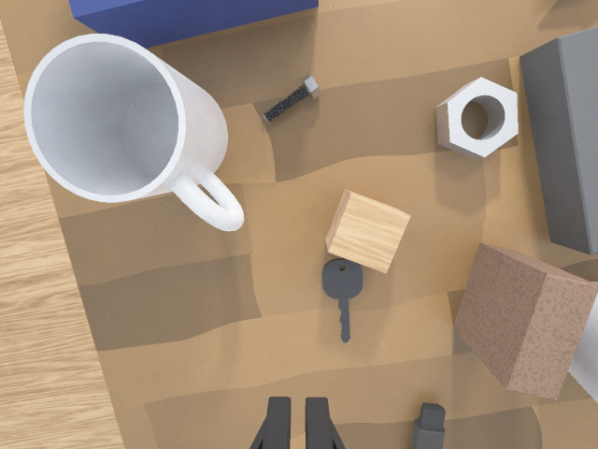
Q: Does the key located at (x=343, y=287) or the block located at (x=366, y=231) sit farther from the camera?
A: The key.
Q: Does the mug located at (x=127, y=127) or the box located at (x=523, y=319) sit farther from the camera?
A: The mug.
Q: Does the nut located at (x=496, y=113) or the plug located at (x=429, y=427) sit farther from the camera?
A: The plug.
Q: Does the point at (x=259, y=14) or the point at (x=64, y=397) sit farther from the camera?
A: The point at (x=64, y=397).
Q: I want to know how far the bolt located at (x=295, y=96) is from the camera.
A: 223 mm.
